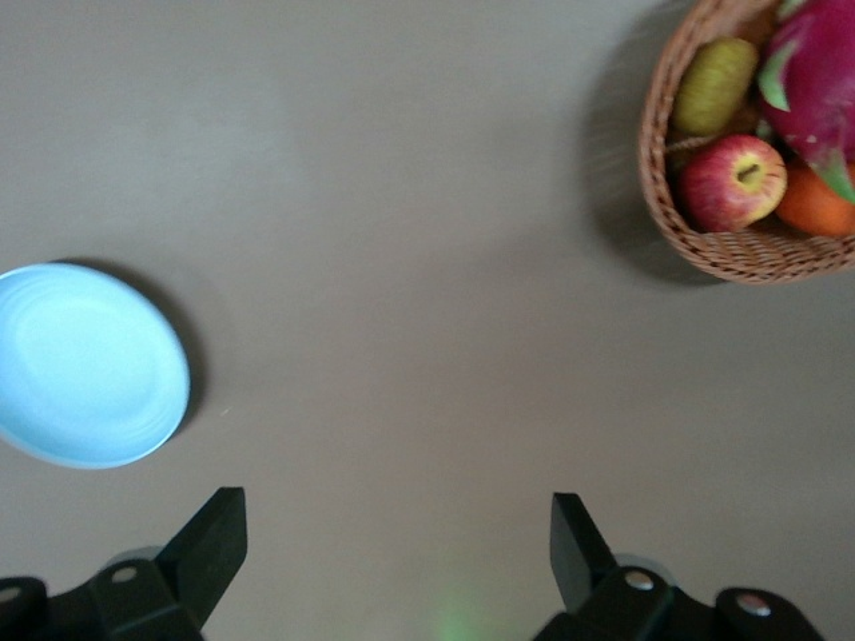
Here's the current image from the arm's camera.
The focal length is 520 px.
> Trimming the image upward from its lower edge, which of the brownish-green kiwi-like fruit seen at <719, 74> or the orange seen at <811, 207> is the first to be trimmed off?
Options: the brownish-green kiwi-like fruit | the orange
the orange
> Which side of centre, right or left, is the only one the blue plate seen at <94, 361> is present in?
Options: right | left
left
